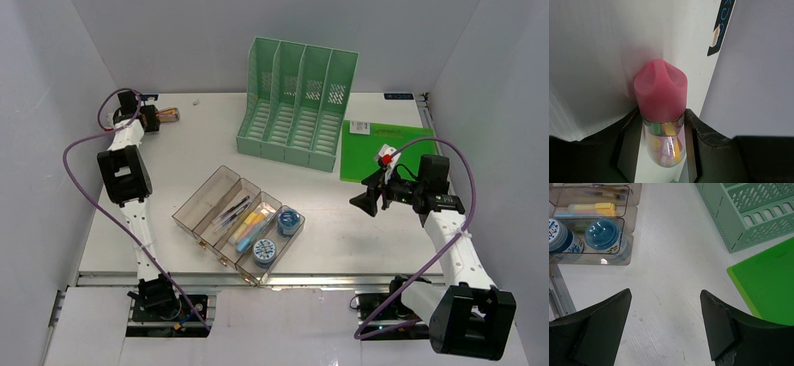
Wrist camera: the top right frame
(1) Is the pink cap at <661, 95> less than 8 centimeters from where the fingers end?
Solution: yes
